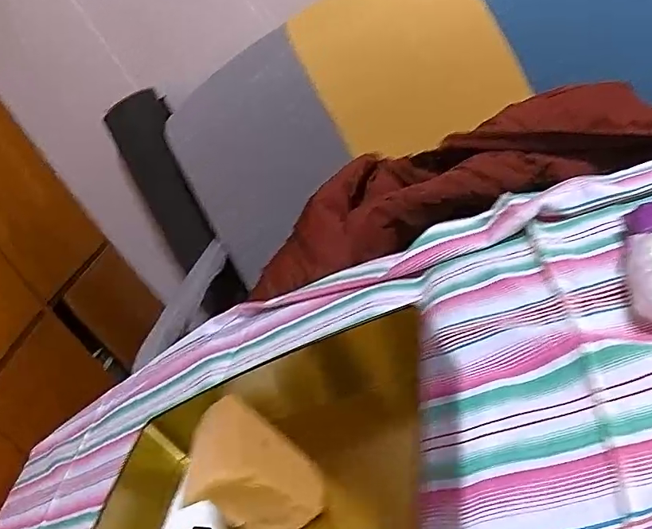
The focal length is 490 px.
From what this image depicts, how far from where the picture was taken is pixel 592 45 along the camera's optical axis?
2.627ft

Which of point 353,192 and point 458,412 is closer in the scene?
point 458,412

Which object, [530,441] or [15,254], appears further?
[15,254]

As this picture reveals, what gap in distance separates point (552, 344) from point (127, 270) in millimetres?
1516

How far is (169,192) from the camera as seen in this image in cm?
124.5

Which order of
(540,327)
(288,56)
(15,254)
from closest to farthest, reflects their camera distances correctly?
(540,327), (288,56), (15,254)

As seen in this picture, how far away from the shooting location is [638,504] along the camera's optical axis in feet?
0.518

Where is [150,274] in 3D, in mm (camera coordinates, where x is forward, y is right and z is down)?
(1607, -595, 10)

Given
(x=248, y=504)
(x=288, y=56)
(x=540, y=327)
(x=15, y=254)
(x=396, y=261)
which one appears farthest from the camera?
(x=15, y=254)

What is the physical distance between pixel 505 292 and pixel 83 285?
4.316 ft

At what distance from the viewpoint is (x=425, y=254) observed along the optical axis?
44.5 centimetres

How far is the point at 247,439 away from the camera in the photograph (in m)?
0.249

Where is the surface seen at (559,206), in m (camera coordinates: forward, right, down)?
(0.381, 0.192, -0.058)

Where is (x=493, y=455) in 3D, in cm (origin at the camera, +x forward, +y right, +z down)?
(22.6, 8.6, 9.6)

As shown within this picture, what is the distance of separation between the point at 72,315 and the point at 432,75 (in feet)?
3.573

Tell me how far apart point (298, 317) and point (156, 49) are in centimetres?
108.6

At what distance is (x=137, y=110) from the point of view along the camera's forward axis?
1203mm

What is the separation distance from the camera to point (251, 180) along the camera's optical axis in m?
1.091

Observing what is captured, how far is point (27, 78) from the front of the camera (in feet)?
4.222

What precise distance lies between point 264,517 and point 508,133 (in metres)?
0.500

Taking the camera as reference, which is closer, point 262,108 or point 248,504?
point 248,504

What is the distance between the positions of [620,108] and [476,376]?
0.426 meters

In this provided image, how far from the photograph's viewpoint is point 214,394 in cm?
36.8
